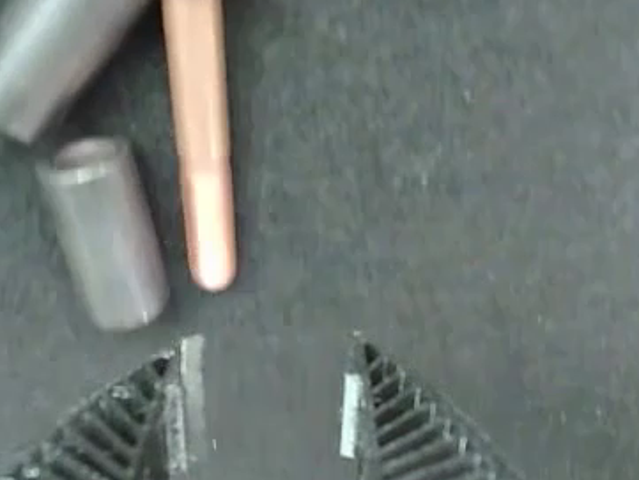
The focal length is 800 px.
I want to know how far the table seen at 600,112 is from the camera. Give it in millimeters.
It's roughly 153 mm from the lens.

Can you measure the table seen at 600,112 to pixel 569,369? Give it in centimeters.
approx 6.1 cm

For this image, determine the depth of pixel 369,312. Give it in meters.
Pixel 369,312 sits about 0.173 m away.

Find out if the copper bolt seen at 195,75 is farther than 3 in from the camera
yes

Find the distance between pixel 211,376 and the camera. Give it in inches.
It's 7.1 in away.

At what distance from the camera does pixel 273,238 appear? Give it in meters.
Roughly 0.161 m from the viewpoint.

